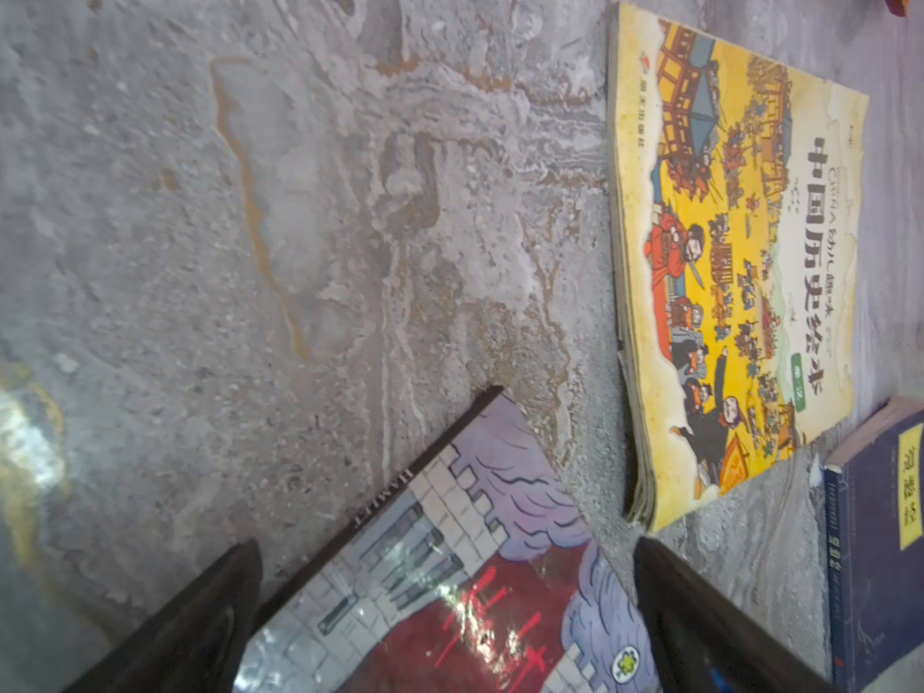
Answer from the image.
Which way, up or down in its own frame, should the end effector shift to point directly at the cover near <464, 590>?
down
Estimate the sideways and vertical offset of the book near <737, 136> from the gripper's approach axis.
139mm right, then 86mm up
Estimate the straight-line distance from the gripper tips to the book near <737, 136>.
approx. 218mm
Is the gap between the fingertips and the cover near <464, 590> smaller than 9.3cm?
yes
